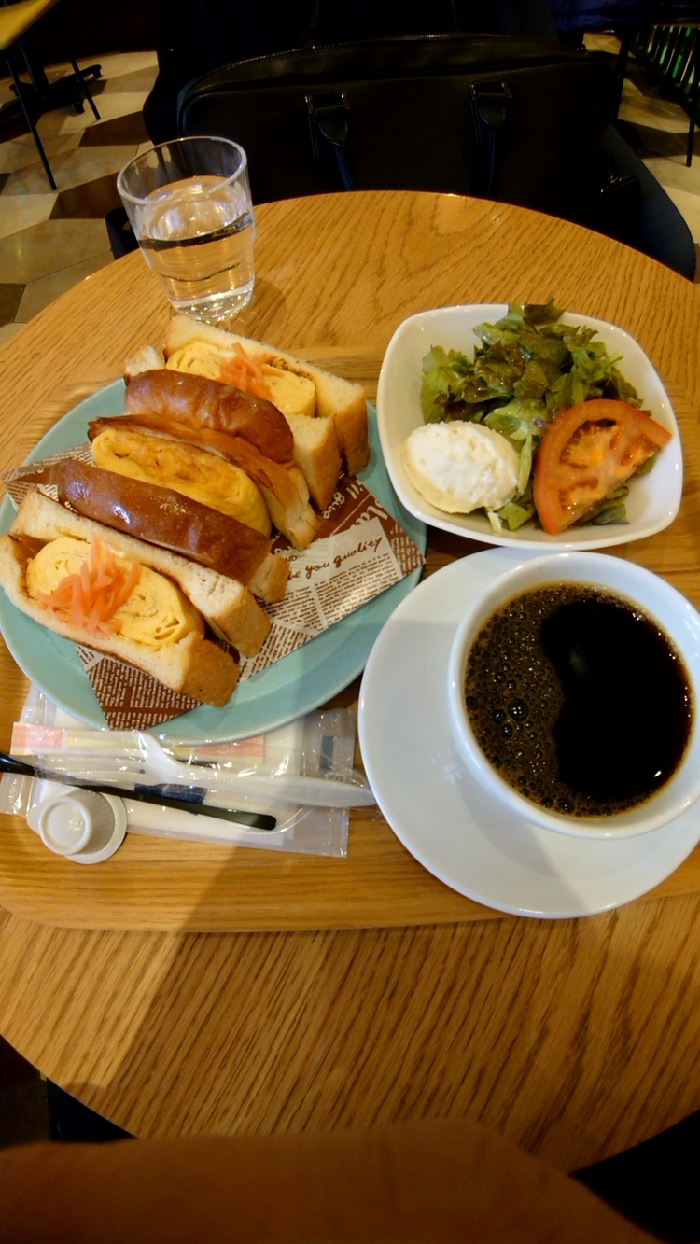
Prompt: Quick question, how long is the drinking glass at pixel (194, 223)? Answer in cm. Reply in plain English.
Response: The span of the drinking glass at pixel (194, 223) along its longest direction is 9.2cm.

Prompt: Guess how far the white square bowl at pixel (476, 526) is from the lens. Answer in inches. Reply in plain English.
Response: The camera sees the white square bowl at pixel (476, 526) at a depth of 11.7in.

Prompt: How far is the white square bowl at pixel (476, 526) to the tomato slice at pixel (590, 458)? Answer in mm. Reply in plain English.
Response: distance from the white square bowl at pixel (476, 526) to the tomato slice at pixel (590, 458) is roughly 53mm

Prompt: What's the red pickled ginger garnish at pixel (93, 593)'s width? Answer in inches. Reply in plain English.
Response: To grasp the red pickled ginger garnish at pixel (93, 593), the gripper must open about 1.3in.

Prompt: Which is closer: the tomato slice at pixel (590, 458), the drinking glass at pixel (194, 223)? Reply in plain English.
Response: Comparing how far the tomato slice at pixel (590, 458) and the drinking glass at pixel (194, 223) are from the camera, the nearer is the tomato slice.

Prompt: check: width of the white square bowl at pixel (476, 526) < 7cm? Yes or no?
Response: No

